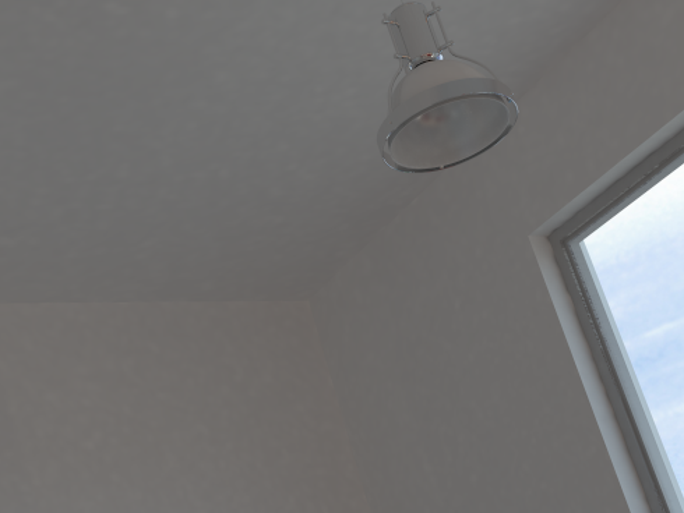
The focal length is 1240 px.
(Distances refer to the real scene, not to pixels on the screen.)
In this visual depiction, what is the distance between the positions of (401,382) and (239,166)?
1351 mm

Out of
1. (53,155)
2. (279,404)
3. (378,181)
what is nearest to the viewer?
(53,155)

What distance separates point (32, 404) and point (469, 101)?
253cm

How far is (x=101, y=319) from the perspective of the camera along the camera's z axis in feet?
18.1

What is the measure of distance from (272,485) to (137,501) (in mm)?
680

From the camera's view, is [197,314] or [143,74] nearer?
[143,74]

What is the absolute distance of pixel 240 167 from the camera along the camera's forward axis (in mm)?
4851

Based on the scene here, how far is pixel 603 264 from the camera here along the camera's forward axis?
4783 mm

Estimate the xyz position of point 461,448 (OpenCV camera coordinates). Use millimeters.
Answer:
(503, 811, 5230)

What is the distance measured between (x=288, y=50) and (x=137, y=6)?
63 cm

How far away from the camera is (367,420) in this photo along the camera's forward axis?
5.78 metres

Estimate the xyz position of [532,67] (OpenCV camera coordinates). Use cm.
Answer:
(71, -71, 481)

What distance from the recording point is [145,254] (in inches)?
207

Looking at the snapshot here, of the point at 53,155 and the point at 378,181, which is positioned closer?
the point at 53,155

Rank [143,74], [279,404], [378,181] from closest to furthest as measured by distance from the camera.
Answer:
1. [143,74]
2. [378,181]
3. [279,404]

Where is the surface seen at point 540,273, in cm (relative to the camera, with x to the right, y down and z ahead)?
(76, 7, 487)

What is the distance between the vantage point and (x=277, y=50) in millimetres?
4228

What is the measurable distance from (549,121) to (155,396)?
6.77ft

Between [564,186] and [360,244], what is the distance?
1.27 m

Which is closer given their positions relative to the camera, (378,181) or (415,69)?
(415,69)

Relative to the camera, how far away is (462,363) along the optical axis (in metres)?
5.23

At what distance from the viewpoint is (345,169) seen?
510 cm

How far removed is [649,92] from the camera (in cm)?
446
